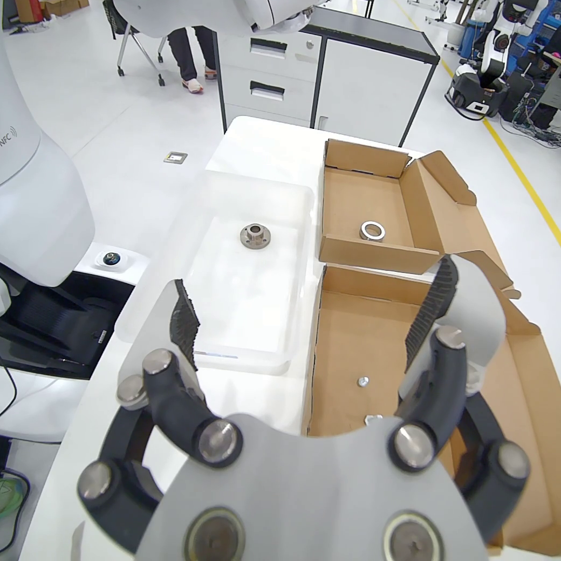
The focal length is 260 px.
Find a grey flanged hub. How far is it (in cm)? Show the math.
Position in the image: (254, 234)
Endpoints: (239, 236), (270, 236)
Size in pixels = 270 - 239 = 31 px
True size ≈ 5.4 cm
Depth = focal length · true size / size in pixels = 260 · 5.4 / 31 = 45.3 cm
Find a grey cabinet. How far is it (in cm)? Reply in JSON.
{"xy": [332, 72], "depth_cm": 86.5}
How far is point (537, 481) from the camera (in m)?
0.35
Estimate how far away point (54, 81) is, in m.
2.08
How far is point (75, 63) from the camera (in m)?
2.31
